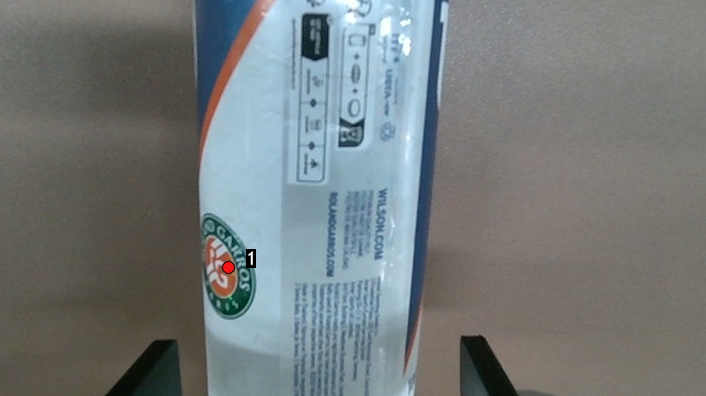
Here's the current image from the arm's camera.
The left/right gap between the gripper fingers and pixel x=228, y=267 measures 0.02 metres left.
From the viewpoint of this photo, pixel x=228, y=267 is 0.12 metres away.
